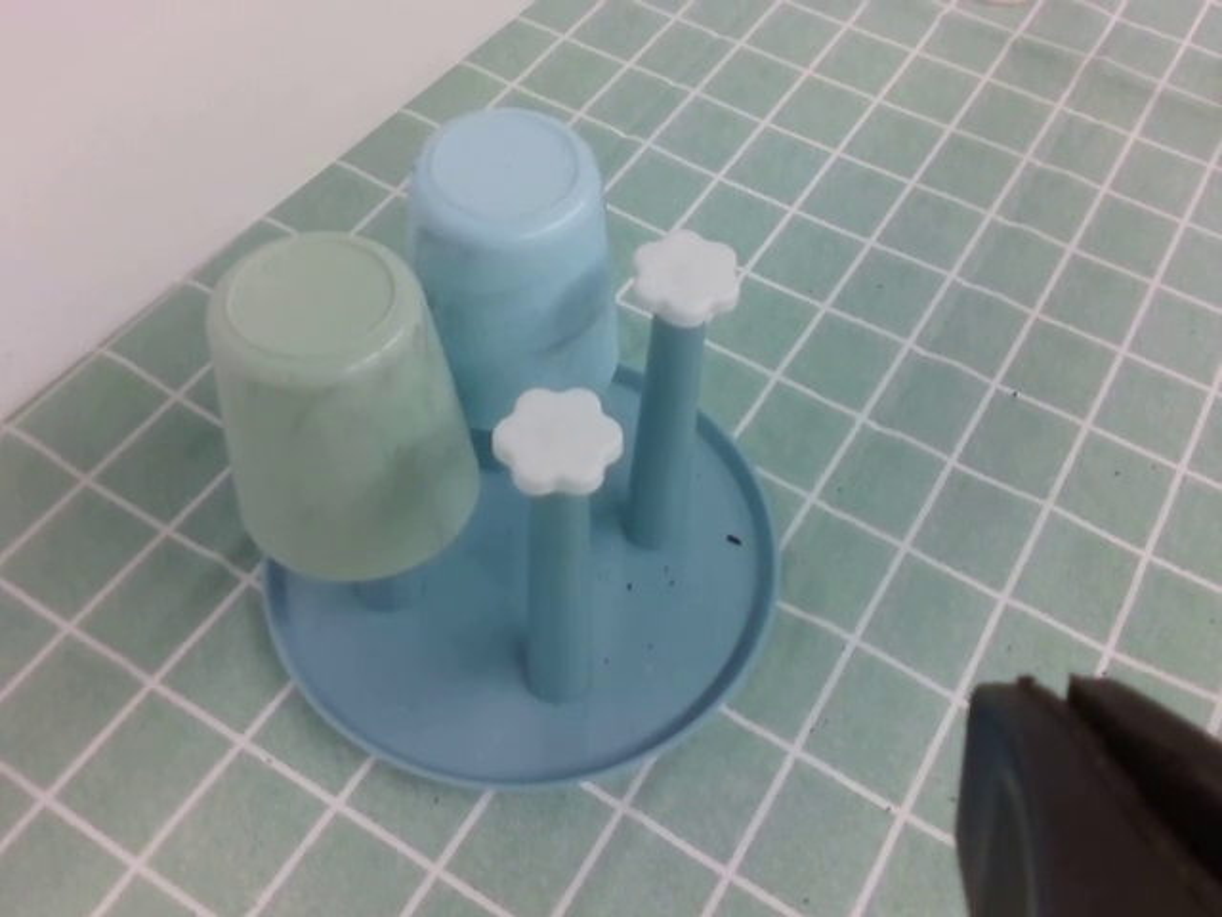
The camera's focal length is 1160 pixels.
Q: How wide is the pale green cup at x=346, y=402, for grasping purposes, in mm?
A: around 64mm
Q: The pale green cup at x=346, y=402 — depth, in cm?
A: around 30.8cm
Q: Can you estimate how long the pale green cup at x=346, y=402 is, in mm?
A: around 104mm
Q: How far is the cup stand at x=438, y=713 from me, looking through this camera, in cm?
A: around 38.5cm
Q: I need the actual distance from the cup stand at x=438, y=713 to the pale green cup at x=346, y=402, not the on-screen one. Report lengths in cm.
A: around 12.5cm
